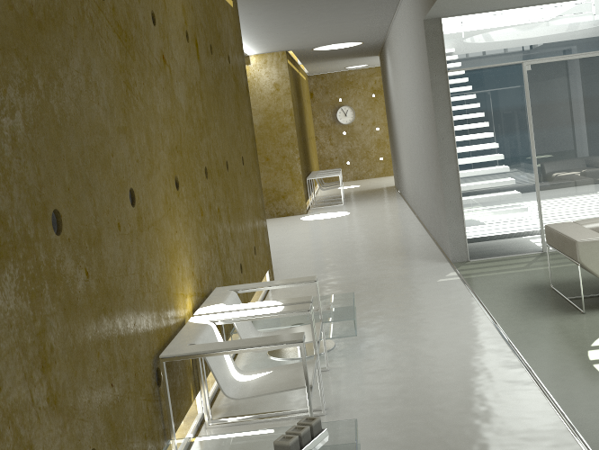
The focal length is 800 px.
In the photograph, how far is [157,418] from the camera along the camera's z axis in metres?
3.92

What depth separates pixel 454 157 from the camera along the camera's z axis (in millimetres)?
8741

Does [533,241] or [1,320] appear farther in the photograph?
[533,241]

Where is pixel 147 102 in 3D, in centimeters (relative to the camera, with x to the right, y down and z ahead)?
(-84, -68, 440)

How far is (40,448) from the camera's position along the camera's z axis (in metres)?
2.58

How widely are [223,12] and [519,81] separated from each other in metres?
3.30

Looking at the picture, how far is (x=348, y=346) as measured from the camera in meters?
6.13

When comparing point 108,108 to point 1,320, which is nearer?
point 1,320

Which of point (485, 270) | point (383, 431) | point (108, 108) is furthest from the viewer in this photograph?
point (485, 270)

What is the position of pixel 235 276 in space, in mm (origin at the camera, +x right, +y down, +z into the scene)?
(-528, 424, 6613)

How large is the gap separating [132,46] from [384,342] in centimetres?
303

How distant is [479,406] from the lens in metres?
4.53

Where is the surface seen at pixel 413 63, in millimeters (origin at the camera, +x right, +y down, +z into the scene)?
(1514, -2148, 10488)

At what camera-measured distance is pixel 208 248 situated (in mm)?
5625

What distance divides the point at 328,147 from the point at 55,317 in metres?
21.3

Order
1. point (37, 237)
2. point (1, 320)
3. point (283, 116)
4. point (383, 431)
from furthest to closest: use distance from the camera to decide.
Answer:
point (283, 116)
point (383, 431)
point (37, 237)
point (1, 320)

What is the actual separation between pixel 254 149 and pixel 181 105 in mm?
3663

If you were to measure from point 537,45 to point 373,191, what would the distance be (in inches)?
432

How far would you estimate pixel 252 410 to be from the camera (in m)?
4.98

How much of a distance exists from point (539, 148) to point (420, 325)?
126 inches

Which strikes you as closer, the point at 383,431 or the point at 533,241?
the point at 383,431

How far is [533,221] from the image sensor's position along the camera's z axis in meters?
8.77

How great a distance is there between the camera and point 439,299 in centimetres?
724
